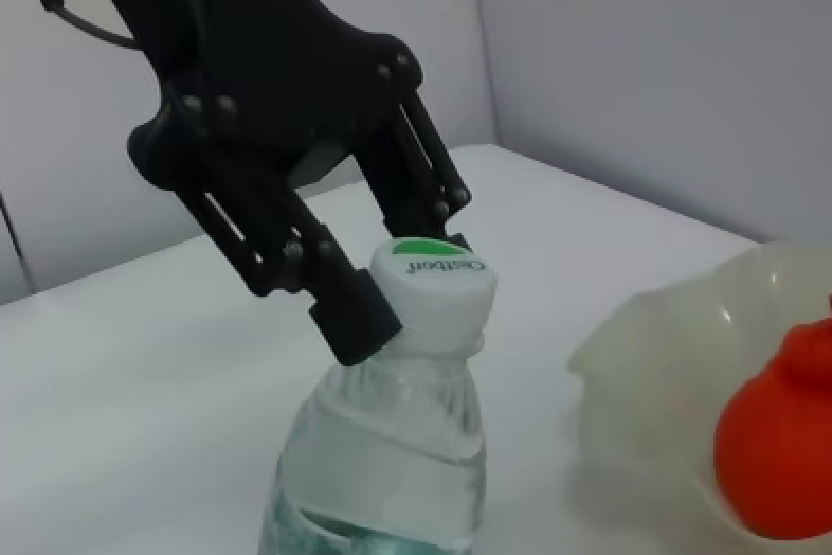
<question>Between the bottle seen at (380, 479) and the white cap seen at (437, 284), which one is actually smaller?</question>
<answer>the white cap</answer>
<question>Which side of the image would the fruit plate seen at (672, 354) move toward on its way to the bottle, the left or the right?</question>
<answer>left</answer>
<question>Quick one: in the image, is the bottle down or up from the white cap seen at (437, 284)?</question>
<answer>down</answer>
<question>The fruit plate seen at (672, 354) is the goal; which way does the bottle move relative to the camera: farther or closer?</question>
<answer>farther</answer>
<question>Which direction, right or left, gets the white cap seen at (437, 284) over to the fruit plate seen at (672, 354)?</question>
<answer>right</answer>
